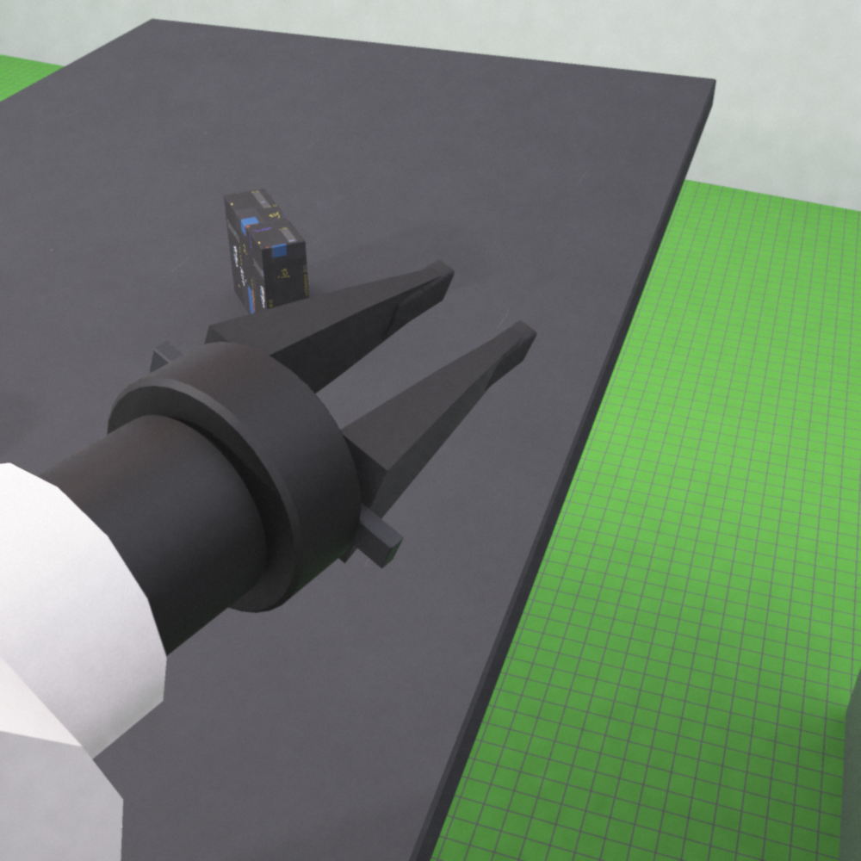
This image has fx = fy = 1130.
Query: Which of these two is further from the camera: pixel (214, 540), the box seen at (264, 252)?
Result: box seen at (264, 252)
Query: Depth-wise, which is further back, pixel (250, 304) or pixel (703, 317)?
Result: pixel (703, 317)
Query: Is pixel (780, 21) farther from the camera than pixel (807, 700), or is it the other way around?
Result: pixel (780, 21)
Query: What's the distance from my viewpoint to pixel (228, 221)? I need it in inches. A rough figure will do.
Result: 30
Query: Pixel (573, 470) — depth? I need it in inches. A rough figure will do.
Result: 26
